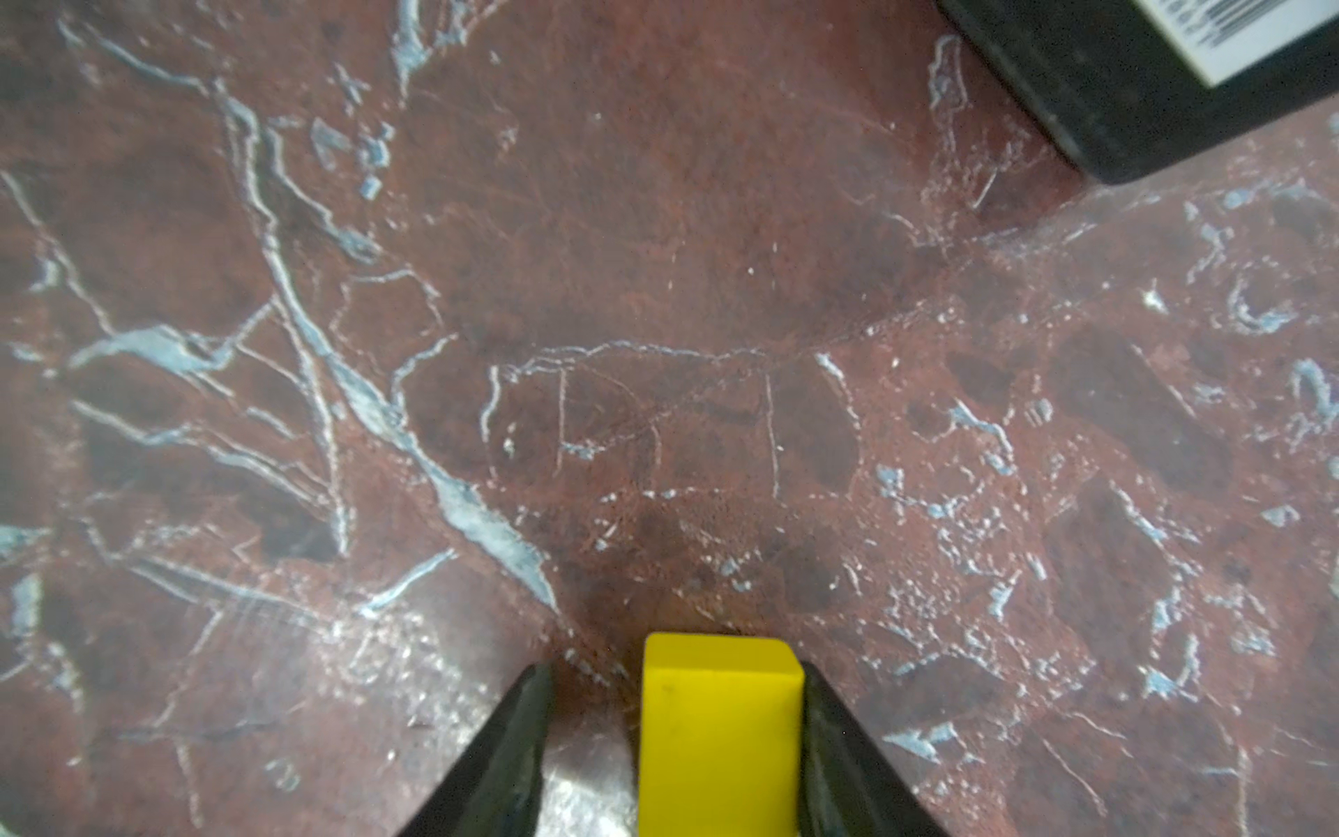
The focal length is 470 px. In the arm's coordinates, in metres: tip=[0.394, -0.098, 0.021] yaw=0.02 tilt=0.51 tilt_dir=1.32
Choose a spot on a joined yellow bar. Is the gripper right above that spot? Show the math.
Joined yellow bar: at (722, 687)
Where the gripper would land: (669, 683)
Error right in the picture ≈ 0.007 m
Error up in the picture ≈ 0.005 m
Picture right, in the arm's axes = (cos(yaw), sin(yaw)) = (cos(0.02), sin(0.02)) = (1.000, 0.020)
Picture up, in the arm's axes = (-sin(yaw), cos(yaw)) = (-0.020, 1.000)
Move = error right × picture right + error up × picture up = 0.007 × (1.000, 0.020) + 0.005 × (-0.020, 1.000) = (0.007, 0.005) m
New position = tip + move = (0.394, -0.098) + (0.007, 0.005) = (0.401, -0.093) m
Length of the move = √(0.007² + 0.005²) = 0.009 m
Lined up (within 0.02 m)? 0.009 < 0.02, so yes
